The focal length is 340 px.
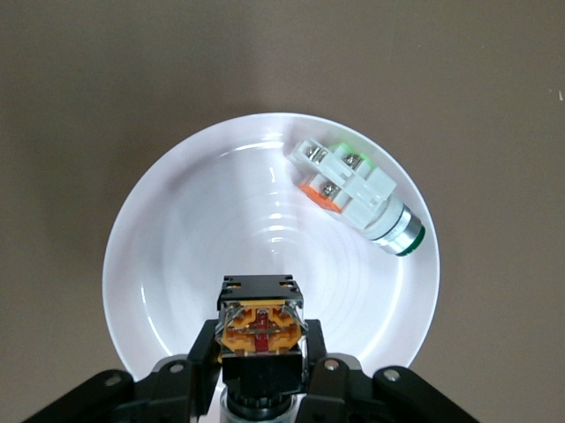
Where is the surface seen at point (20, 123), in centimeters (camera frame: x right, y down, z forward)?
(-13.5, -4.6, 17.3)

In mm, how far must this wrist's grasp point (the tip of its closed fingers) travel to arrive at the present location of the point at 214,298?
44

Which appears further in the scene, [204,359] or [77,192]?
[77,192]

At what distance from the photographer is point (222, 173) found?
0.615ft

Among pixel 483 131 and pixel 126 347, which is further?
pixel 483 131

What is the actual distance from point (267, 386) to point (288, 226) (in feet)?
0.288

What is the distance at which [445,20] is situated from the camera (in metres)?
0.201

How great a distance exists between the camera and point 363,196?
0.167m

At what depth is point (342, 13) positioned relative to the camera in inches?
7.52

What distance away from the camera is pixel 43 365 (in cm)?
18.9

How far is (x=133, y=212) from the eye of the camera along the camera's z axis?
0.577ft

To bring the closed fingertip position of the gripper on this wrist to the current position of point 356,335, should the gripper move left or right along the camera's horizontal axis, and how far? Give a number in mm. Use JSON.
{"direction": "right", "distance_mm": 55}

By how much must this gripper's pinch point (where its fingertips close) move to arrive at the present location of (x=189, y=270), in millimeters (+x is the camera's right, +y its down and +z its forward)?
(-43, -28, 28)

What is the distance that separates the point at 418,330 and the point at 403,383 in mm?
111

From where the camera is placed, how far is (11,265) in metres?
0.180

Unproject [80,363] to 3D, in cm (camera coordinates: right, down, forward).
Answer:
(-11.5, 8.6, 19.2)

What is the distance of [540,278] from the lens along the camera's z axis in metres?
0.232

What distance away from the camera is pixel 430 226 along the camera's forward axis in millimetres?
193

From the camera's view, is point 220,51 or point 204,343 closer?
point 204,343

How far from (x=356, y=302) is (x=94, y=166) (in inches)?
6.63

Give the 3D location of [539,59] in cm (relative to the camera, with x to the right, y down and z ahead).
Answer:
(16.0, -9.7, 21.3)

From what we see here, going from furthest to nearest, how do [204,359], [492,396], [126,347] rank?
1. [492,396]
2. [126,347]
3. [204,359]

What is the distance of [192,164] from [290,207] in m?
0.059

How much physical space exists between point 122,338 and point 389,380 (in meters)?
0.140

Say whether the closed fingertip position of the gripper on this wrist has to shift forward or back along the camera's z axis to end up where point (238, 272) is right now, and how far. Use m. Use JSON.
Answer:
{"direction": "forward", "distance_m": 0.032}

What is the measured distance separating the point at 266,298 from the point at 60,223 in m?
0.123

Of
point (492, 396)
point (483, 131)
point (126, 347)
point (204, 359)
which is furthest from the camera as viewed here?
point (492, 396)
